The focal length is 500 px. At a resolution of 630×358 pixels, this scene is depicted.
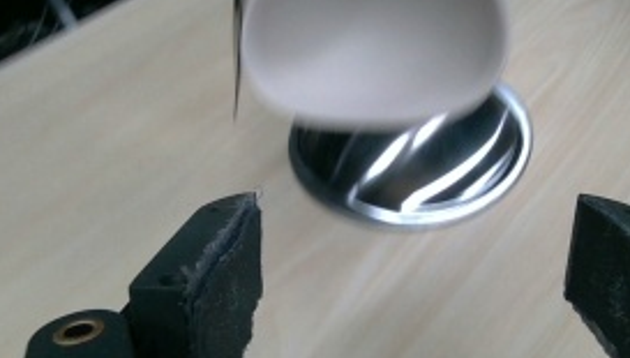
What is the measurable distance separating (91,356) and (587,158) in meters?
0.281

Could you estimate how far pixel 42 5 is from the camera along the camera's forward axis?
1967 millimetres

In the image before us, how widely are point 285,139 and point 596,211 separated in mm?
255

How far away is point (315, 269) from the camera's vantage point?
0.850 feet

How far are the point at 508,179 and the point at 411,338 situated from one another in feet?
0.355

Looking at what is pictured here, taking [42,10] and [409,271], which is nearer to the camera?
[409,271]

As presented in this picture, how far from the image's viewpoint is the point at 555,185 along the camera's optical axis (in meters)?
0.265

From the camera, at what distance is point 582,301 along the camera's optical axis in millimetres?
89

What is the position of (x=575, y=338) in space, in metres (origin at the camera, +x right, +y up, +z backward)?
(0.117, -0.071, -0.210)

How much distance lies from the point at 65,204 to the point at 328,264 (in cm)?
17.4

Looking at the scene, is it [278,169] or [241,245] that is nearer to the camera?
[241,245]

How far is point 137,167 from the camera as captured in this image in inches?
13.20

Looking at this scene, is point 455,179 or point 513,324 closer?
point 513,324

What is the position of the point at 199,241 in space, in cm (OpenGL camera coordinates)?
(-1.8, -1.0, -8.1)

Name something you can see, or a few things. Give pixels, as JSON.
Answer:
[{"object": "pale spoon bowl", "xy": [372, 17]}]

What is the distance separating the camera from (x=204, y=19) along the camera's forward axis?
1.469 feet

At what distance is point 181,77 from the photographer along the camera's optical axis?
0.396 metres

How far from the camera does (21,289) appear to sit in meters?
0.286
